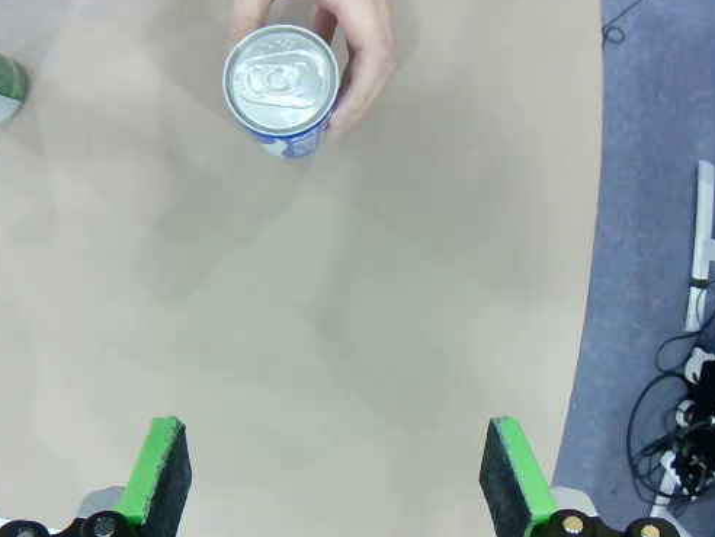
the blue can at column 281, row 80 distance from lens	23.3 centimeters
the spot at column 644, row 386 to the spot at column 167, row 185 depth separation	106.5 centimeters
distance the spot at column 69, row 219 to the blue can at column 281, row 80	22.3 centimeters
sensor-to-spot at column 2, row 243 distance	35.2 centimeters
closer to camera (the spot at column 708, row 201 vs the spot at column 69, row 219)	the spot at column 69, row 219
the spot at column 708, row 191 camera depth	132.5 centimeters
